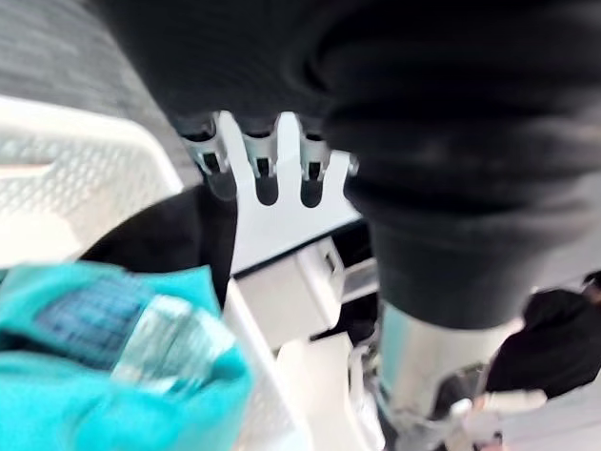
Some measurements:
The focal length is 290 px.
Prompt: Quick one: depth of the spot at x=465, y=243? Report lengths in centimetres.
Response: 7.1 centimetres

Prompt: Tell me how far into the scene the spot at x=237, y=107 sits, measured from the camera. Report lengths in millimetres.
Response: 81 millimetres

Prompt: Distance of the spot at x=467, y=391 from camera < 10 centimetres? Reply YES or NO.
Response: NO

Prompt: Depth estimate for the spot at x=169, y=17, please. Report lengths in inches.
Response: 2.4 inches

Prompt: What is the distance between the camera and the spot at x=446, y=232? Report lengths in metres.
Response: 0.064 metres

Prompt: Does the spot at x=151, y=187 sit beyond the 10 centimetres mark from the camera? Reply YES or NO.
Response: YES

